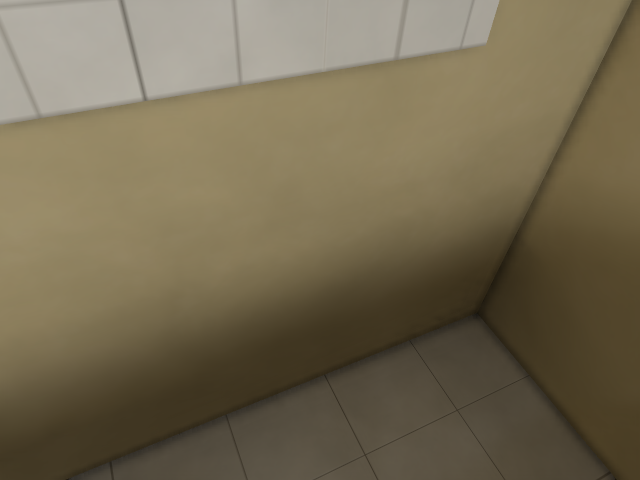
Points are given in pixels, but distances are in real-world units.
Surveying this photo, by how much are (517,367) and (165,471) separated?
1.04 m

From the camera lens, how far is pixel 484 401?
51.73 inches

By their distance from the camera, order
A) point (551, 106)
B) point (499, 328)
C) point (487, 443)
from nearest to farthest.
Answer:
point (551, 106), point (487, 443), point (499, 328)

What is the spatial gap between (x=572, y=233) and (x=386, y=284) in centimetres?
46.3

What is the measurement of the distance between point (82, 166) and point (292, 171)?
31.4cm

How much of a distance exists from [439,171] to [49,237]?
2.322 ft

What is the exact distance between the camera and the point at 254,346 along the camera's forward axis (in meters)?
1.08

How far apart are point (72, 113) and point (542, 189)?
104.5cm

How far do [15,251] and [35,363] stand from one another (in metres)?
0.27

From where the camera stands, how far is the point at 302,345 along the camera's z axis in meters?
1.18

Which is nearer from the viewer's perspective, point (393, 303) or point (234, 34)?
point (234, 34)

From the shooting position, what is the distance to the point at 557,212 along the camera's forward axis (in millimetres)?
1123

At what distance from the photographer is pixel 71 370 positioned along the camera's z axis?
86.2 centimetres

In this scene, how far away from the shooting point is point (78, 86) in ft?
1.69

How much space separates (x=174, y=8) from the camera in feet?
1.66

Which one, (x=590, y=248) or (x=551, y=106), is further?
(x=590, y=248)

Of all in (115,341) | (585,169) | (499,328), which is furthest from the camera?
(499,328)

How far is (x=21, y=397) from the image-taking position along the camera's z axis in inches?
33.56

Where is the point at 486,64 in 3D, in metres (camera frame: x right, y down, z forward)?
(0.290, -0.306, 0.793)

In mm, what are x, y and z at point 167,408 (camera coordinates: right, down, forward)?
(-368, 407, 1099)

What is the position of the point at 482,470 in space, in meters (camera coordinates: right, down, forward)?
(0.421, 0.597, 1.180)

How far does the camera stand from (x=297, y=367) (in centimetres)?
124.5

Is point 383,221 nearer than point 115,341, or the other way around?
point 115,341
